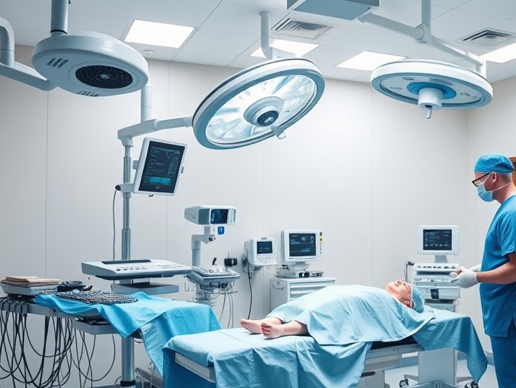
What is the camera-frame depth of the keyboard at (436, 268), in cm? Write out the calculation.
Opposite edges: (413, 268), (459, 268)
Real size across the line of sight ≈ 36.4 cm
Size in the image = 459 − 413 = 46 px
Focal length ≈ 600 px
Distance = focal length × real size ÷ size in the image = 600 × 36.4 ÷ 46 = 474.8 cm
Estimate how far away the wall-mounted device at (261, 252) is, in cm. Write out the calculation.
Opposite edges: (245, 252), (276, 252)
Real size across the line of sight ≈ 24.8 cm
Size in the image = 276 − 245 = 31 px
Distance = focal length × real size ÷ size in the image = 600 × 24.8 ÷ 31 = 480.0 cm
